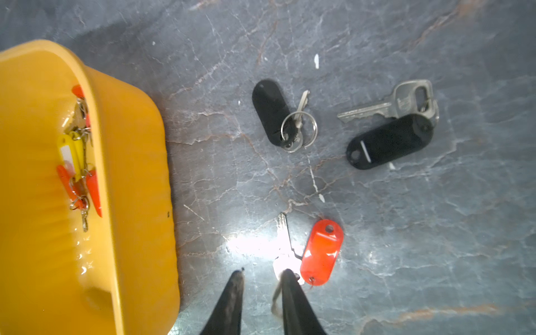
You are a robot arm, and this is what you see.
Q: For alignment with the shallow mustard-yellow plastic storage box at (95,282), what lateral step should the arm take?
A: 7.7 inches left
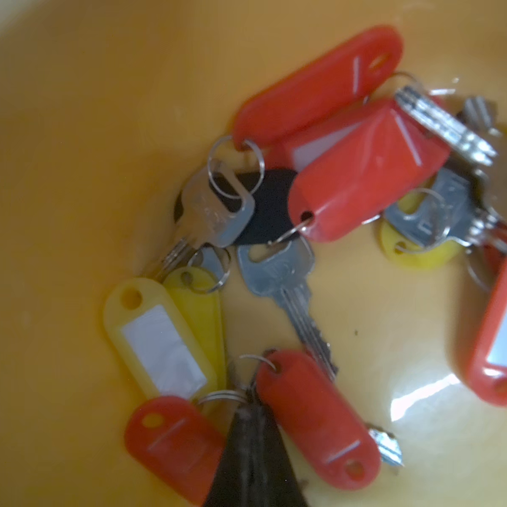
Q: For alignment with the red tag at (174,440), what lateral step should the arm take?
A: 0.9 inches left
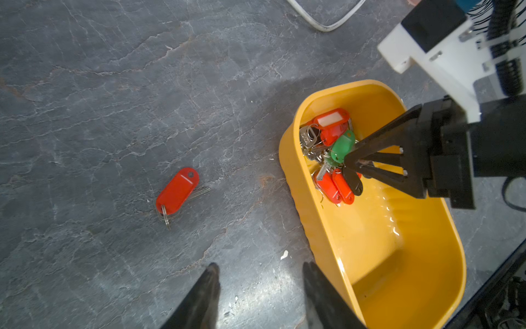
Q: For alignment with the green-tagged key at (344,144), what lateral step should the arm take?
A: 4.3 inches right
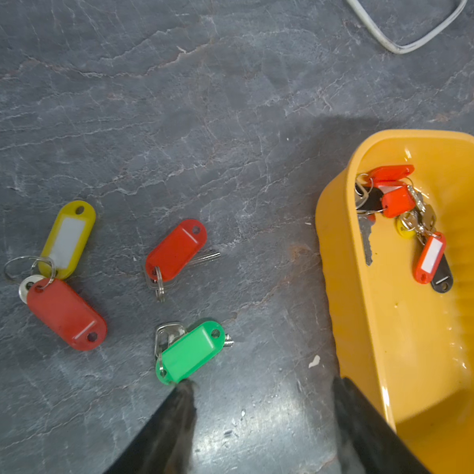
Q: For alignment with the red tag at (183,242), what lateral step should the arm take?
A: 2.3 inches left
